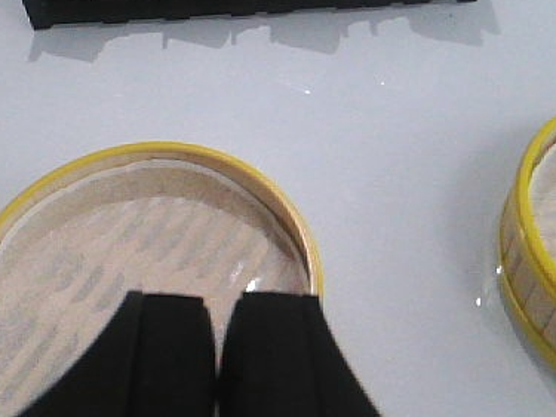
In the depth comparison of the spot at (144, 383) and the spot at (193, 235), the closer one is the spot at (144, 383).
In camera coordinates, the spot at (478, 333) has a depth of 0.47 m.
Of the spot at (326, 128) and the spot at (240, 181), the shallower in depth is the spot at (240, 181).
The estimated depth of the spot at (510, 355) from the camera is 0.46 m.
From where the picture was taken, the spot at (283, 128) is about 0.58 m away.
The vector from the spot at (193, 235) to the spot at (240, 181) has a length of 0.05 m.
